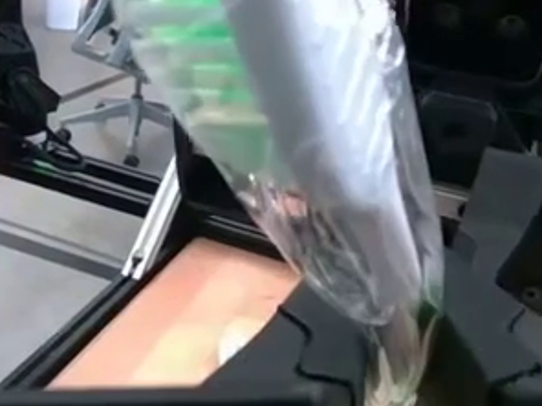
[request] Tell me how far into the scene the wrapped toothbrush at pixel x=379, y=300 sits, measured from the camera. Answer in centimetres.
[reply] 8.2 cm
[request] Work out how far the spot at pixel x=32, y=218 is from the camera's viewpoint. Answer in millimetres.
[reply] 2232 mm
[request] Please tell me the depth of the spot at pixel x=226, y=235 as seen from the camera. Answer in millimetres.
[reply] 677 mm
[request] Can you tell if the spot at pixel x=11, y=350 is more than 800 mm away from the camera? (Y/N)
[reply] Y
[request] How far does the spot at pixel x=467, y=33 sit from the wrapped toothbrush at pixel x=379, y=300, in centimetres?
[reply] 12.2 cm
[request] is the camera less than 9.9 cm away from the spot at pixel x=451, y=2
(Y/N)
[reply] N
